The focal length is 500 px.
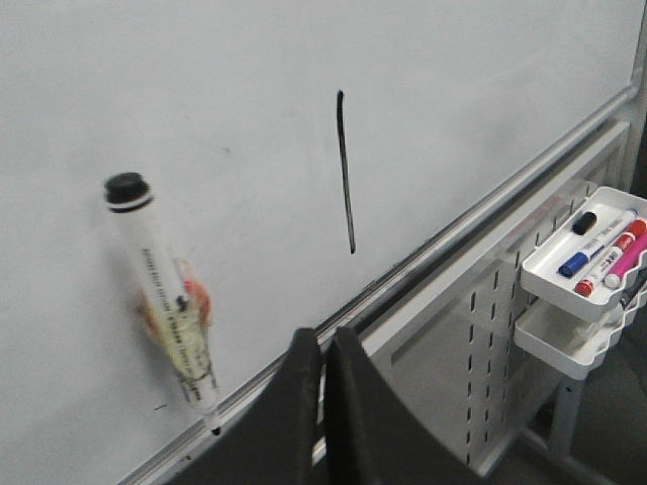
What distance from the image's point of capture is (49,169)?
167mm

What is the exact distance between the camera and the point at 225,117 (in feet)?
0.678

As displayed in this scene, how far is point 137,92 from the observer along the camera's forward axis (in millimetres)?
179

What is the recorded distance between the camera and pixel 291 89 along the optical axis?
225 mm

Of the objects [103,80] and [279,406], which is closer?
[279,406]

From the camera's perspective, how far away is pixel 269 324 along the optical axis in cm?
27.1

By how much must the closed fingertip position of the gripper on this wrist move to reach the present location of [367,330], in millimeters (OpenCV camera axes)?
(31, 43, 235)

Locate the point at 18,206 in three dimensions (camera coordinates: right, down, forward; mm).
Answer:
(-100, -5, 164)

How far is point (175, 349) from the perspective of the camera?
8.06 inches

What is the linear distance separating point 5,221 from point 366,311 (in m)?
0.220

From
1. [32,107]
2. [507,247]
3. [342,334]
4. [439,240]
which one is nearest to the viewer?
[342,334]

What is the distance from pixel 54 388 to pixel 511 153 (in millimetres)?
355

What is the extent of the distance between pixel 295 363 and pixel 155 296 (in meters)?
0.114

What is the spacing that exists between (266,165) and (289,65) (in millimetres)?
45

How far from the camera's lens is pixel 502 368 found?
59.6 centimetres

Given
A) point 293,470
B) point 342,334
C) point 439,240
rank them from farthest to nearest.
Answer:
1. point 439,240
2. point 342,334
3. point 293,470

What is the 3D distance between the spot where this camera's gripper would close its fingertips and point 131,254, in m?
0.098

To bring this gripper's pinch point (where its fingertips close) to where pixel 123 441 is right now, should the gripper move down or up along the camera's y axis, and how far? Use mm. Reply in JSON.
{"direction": "down", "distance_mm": 66}

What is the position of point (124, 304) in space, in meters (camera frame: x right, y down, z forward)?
(-0.080, 0.033, 0.202)

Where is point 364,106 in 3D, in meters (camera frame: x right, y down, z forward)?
(0.021, -0.061, 0.264)

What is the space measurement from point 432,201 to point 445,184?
0.017 m

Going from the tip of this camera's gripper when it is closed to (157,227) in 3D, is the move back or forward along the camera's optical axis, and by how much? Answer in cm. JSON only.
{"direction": "forward", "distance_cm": 6.6}

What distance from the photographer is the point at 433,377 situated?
46.4cm

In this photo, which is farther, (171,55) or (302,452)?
(171,55)

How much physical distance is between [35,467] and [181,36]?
178mm

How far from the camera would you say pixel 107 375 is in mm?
209

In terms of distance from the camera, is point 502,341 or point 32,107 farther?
point 502,341
